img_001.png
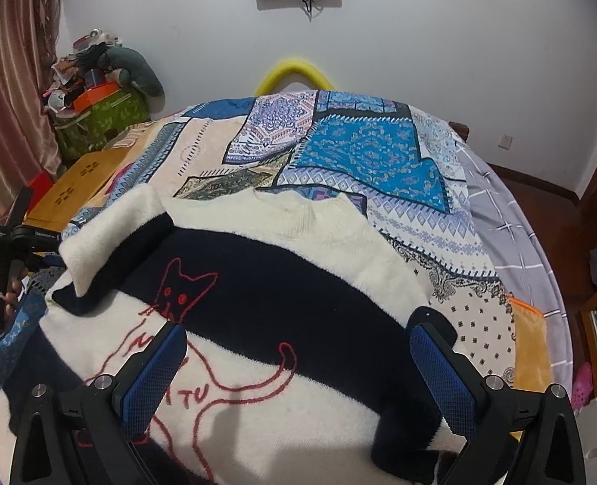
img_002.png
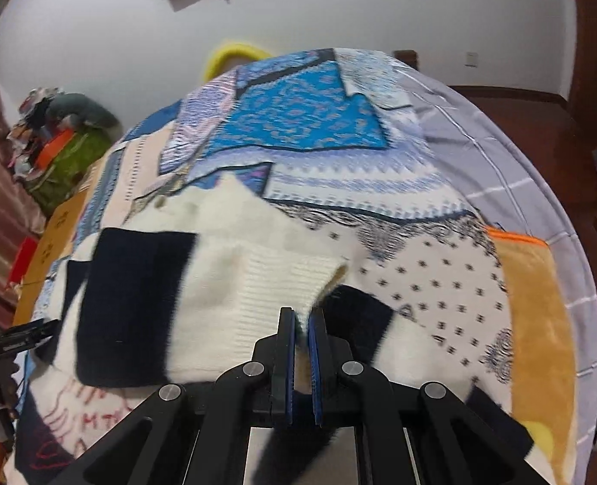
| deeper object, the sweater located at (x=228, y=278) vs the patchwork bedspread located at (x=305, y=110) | The patchwork bedspread |
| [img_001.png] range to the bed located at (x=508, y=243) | 34.2 cm |
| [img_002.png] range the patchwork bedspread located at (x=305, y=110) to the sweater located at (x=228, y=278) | 36.1 cm |
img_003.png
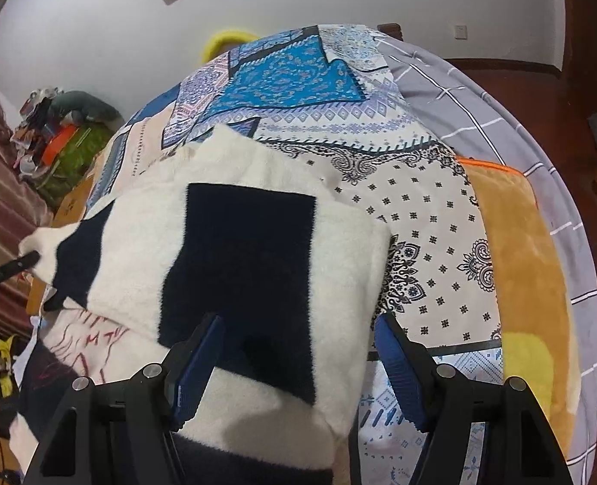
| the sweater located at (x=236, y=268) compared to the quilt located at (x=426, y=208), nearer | The sweater |
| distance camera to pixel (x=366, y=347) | 16.5 cm |
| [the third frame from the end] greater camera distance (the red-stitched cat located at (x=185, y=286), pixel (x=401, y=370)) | The red-stitched cat located at (x=185, y=286) |
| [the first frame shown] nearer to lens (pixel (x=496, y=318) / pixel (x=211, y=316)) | Pixel (x=211, y=316) |
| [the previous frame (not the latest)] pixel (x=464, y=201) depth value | 23.5 cm |
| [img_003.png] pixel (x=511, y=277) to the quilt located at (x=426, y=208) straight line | 10.1 cm |
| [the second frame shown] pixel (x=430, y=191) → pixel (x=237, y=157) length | 22.2 cm |
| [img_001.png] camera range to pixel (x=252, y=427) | 13.7 cm |
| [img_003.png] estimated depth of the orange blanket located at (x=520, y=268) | 16.9 cm |
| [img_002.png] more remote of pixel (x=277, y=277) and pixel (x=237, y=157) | Pixel (x=237, y=157) |
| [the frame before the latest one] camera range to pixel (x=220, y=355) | 12.5 cm |
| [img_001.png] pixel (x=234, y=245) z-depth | 24.2 cm |
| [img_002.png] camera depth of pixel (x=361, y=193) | 26.6 cm |
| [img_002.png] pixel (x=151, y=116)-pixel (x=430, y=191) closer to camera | Pixel (x=430, y=191) |
